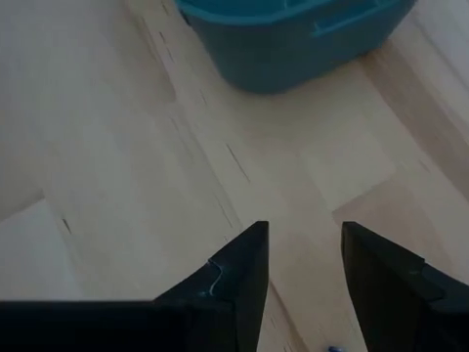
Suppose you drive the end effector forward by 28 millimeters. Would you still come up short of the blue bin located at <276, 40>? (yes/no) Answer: yes
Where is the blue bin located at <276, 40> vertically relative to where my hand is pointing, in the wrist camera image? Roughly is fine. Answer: 62 millimeters up
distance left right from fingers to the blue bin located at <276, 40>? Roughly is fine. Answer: 10 millimeters to the left
